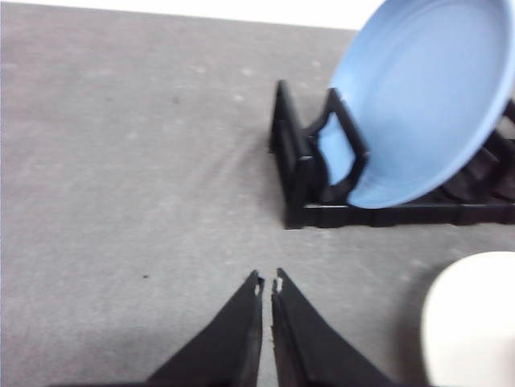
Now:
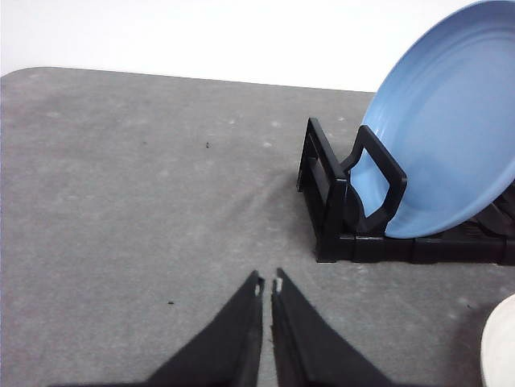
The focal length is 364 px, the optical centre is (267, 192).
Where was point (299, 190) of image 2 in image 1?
[270, 152]
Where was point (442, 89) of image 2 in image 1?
[413, 51]
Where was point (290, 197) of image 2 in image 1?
[261, 159]
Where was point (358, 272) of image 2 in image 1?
[322, 238]
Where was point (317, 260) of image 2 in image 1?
[285, 228]
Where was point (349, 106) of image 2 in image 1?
[325, 49]
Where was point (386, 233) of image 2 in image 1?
[350, 201]
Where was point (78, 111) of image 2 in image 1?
[35, 61]
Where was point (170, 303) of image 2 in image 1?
[145, 277]
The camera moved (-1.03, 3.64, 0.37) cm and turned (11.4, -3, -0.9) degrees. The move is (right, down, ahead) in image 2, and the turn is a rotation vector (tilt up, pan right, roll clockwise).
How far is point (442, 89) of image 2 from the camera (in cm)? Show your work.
Same point in image 1: (413, 51)
Lens distortion: small
Without the rotation = (413, 51) rotated by (-11.4, 3, 0.9) degrees = (429, 129)
Shift in y = 129 - 89 = 40 px
Pixels from centre = 129 - 192 = -63 px
Depth = (focal length · move down - pixels from centre · move ahead) / shift = (364 · 3.64 - (-63) · 0.37) / 40 = (1324.96 - (-23.31)) / 40 = 1348.27 / 40 = 33.7 cm
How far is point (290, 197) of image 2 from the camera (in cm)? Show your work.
Same point in image 1: (261, 159)
Lens distortion: small
Without the rotation = (261, 159) rotated by (-11.4, 3, 0.9) degrees = (280, 232)
Shift in y = 232 - 197 = 35 px
Pixels from centre = 232 - 192 = 40 px
Depth = (focal length · move down - pixels from centre · move ahead) / shift = (364 · 3.64 - 40 · 0.37) / 35 = (1324.96 - 14.8) / 35 = 1310.16 / 35 = 37.4 cm
